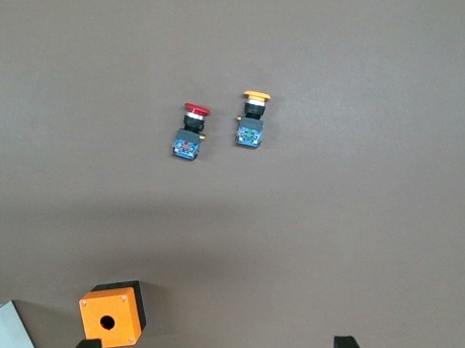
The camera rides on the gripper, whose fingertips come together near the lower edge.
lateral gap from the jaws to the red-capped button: Left by 2.2 inches.
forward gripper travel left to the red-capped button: 16.3 inches.
